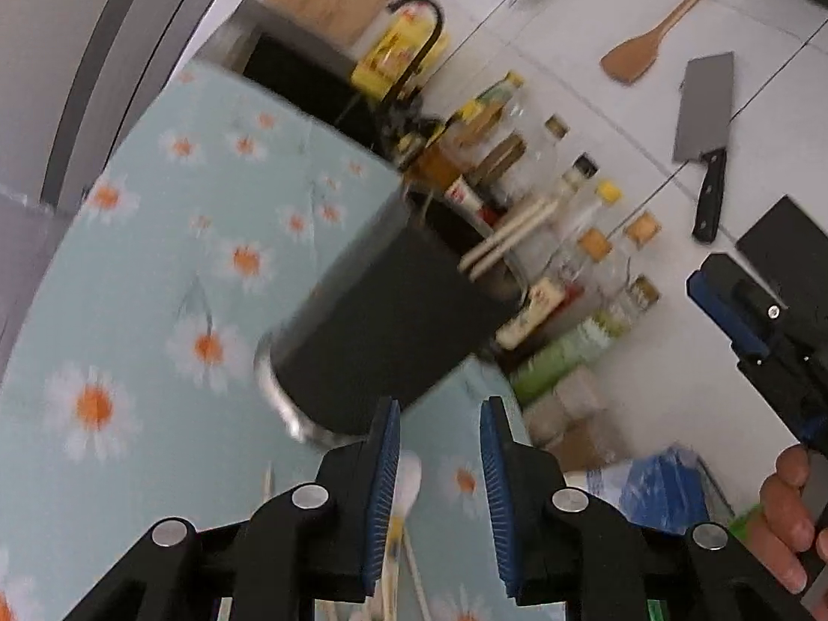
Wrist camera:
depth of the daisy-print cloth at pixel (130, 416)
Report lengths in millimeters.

Approximately 208 mm.

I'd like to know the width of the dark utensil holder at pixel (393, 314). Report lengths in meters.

It's about 0.095 m across.

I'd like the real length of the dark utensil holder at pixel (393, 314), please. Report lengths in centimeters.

18.8 cm end to end.

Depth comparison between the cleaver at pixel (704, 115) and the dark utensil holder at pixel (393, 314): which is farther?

I'd go with the cleaver.

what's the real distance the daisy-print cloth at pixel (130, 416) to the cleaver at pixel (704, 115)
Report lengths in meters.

That's roughly 0.664 m.

